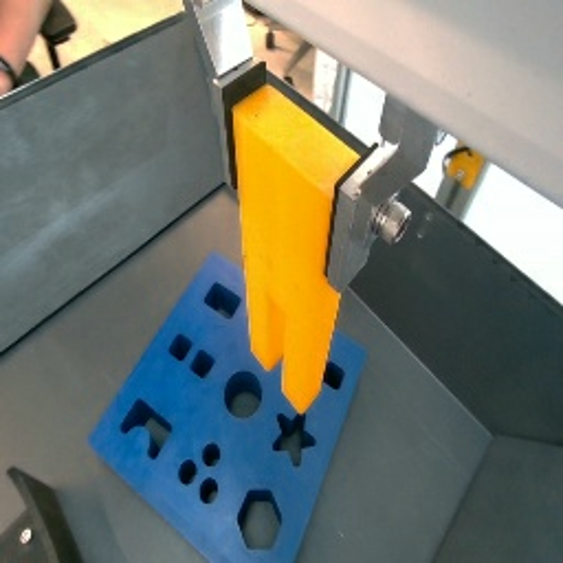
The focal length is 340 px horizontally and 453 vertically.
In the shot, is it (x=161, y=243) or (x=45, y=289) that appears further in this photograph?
(x=161, y=243)

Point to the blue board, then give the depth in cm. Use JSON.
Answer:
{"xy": [177, 374], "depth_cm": 39.4}

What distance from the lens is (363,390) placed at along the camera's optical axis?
1.454ft

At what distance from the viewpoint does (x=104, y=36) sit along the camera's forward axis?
2072mm

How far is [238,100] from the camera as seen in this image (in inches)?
5.40

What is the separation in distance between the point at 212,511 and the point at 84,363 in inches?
9.41

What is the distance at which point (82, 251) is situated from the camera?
1.612ft

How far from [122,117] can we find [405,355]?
1.605ft

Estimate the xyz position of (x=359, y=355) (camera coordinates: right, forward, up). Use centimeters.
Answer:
(10.1, 41.0, -6.6)

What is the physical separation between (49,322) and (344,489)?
0.426 meters

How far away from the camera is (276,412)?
0.377 m

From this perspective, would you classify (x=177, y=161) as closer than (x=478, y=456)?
No

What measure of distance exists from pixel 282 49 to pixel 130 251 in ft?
6.382

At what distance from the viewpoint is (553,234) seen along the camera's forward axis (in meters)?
0.407

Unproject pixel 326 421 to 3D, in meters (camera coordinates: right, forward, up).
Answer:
(0.056, 0.375, -0.115)

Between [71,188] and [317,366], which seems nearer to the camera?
[317,366]

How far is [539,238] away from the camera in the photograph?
422 millimetres

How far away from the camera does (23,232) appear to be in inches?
18.02
